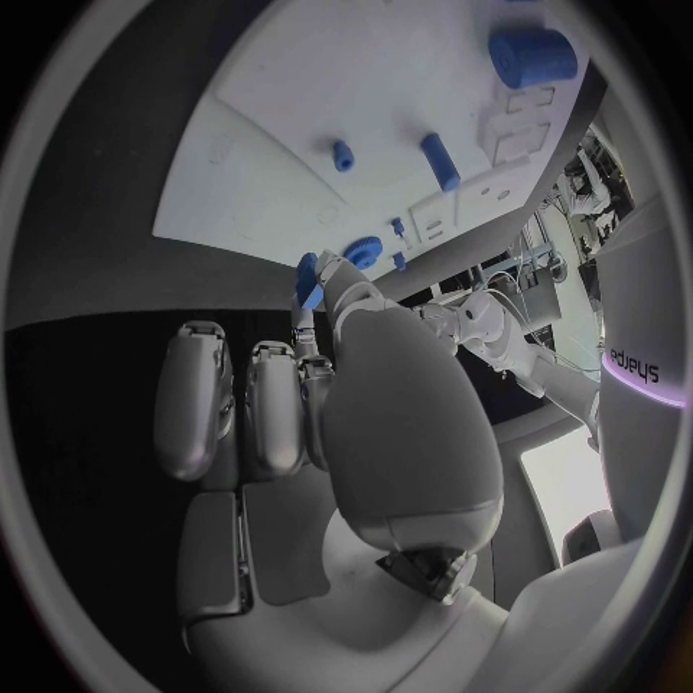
Question: What's the depth of the surface at (316, 142) in this frame, in mm? Just the number.
Answer: 94

Question: I need to know which of the surface at (198, 279) and the surface at (501, 325) is farther from the camera.
Answer: surface at (501, 325)

Question: Estimate the distance between the camera and the surface at (426, 189). In mm, please. Just the number.
Answer: 180

Question: What's the depth of the surface at (451, 298) in this frame, in mm? Just the number.
Answer: 1499

Question: What is the distance between the camera and the surface at (299, 165), in mm? Just the number.
Answer: 118

